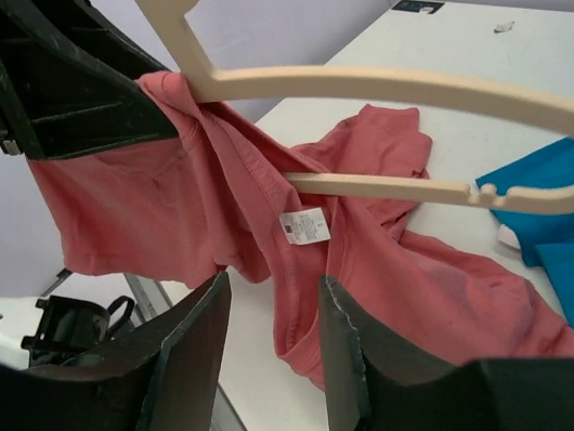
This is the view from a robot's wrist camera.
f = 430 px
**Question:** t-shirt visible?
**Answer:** yep

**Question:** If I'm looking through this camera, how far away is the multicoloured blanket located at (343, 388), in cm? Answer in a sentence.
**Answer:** I can't answer that: there isn't a multicoloured blanket in the photo.

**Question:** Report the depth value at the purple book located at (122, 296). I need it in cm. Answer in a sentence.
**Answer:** I don't see a purple book.

